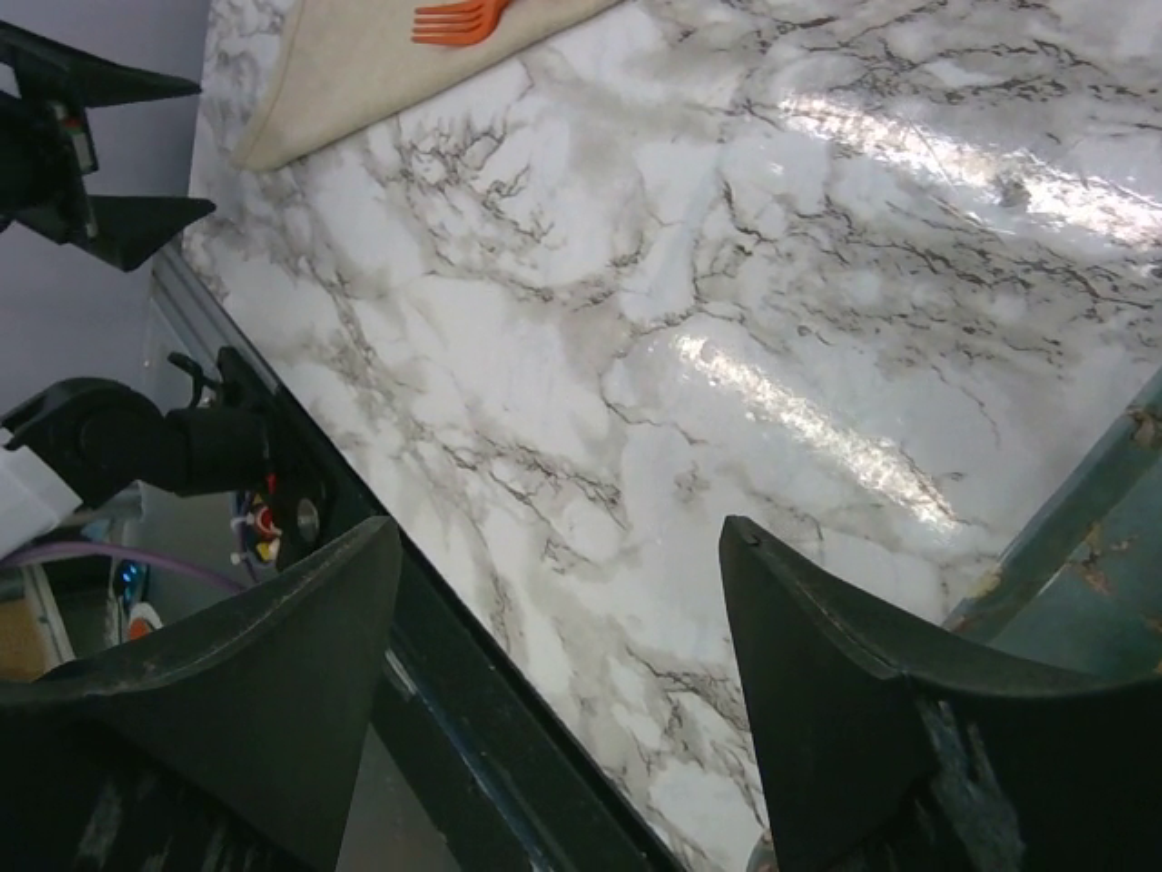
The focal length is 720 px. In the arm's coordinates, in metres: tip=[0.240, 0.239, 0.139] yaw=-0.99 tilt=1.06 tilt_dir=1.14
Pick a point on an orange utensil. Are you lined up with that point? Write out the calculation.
Orange utensil: pixel (445, 26)
Where the gripper would land, going straight down: (821, 484)
Error right in the image ≈ -0.178 m
Error up in the image ≈ 0.211 m
Image right, in the arm's axes = (cos(yaw), sin(yaw)) = (cos(-0.99), sin(-0.99)) = (0.549, -0.836)
Image up, in the arm's axes = (-sin(yaw), cos(yaw)) = (0.836, 0.549)
Move = error right × image right + error up × image up = -0.178 × (0.549, -0.836) + 0.211 × (0.836, 0.549) = (0.079, 0.265) m
New position = tip + move = (0.240, 0.239) + (0.079, 0.265) = (0.319, 0.504) m
Length of the move = √(0.079² + 0.265²) = 0.277 m
Lined up (within 0.02 m)? 0.277 ≥ 0.02, so no
